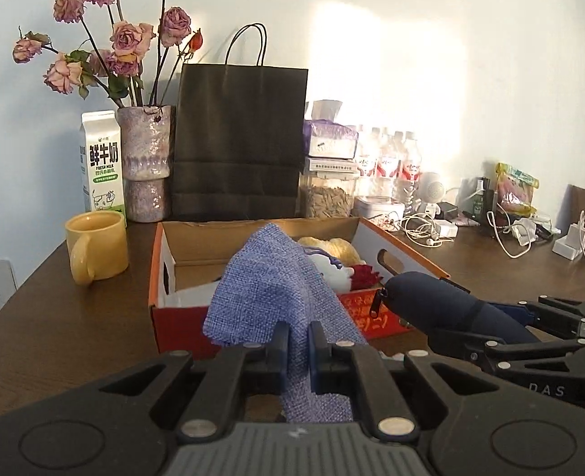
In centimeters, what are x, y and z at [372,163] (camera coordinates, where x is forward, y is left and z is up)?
(77.0, -18.9, 17.6)

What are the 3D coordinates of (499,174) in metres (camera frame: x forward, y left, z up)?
(0.847, -0.608, 0.189)

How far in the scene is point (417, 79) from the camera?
752 mm

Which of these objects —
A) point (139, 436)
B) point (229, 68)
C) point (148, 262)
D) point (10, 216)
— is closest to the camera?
point (139, 436)

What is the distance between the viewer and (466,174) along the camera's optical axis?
872 millimetres

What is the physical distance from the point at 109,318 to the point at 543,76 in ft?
4.290

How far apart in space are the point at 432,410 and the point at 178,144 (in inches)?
25.74

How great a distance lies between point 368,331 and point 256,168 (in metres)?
0.421

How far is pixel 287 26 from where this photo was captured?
0.661 metres

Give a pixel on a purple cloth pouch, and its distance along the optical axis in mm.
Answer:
[274,288], 154 mm

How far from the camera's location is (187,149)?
631 mm

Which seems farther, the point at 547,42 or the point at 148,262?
the point at 547,42

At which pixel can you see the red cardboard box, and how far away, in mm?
(175, 329), 277 mm

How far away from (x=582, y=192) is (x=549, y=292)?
0.793 meters

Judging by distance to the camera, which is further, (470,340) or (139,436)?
(470,340)

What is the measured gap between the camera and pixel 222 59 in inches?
26.17

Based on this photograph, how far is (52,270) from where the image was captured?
43.6 centimetres

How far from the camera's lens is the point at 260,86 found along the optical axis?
2.013ft

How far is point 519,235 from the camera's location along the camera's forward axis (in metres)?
0.755
